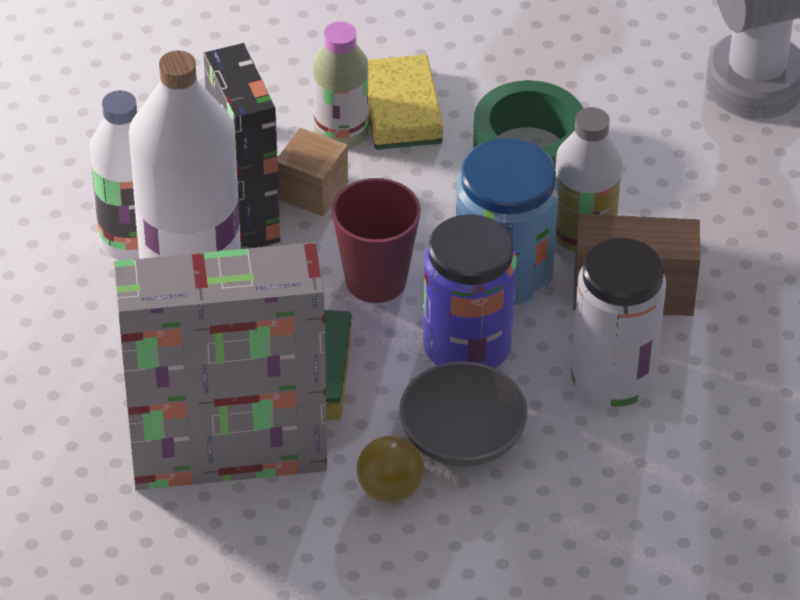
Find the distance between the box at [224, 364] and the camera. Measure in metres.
2.37
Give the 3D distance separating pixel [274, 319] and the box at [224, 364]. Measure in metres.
0.06
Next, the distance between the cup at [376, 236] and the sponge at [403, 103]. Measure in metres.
0.18
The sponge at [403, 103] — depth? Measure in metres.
2.76
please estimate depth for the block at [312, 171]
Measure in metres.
2.66
